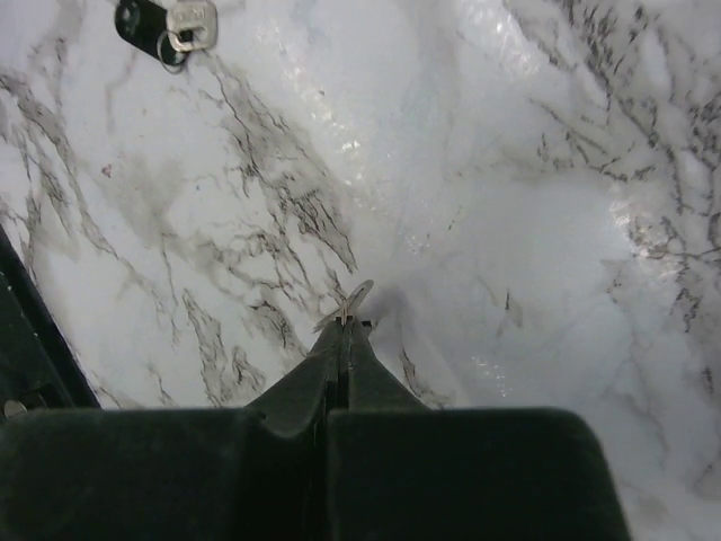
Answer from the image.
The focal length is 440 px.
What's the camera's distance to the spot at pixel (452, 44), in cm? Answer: approx. 15.8cm
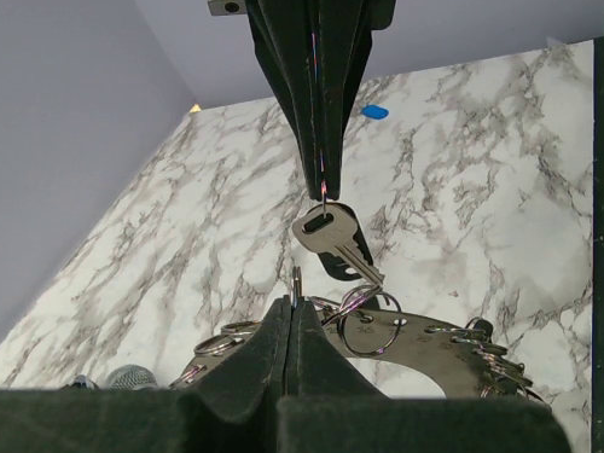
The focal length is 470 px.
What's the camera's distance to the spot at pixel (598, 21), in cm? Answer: approx. 63.9cm
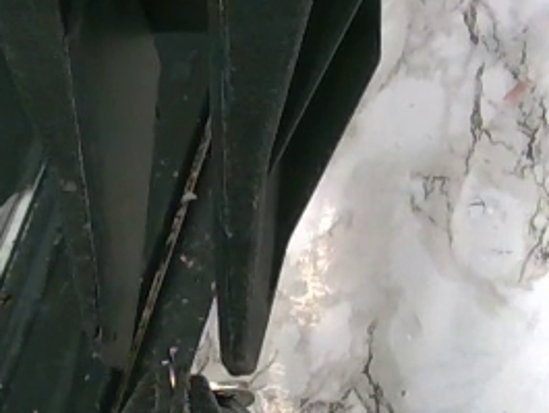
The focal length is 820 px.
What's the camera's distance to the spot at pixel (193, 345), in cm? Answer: approx. 30.2cm
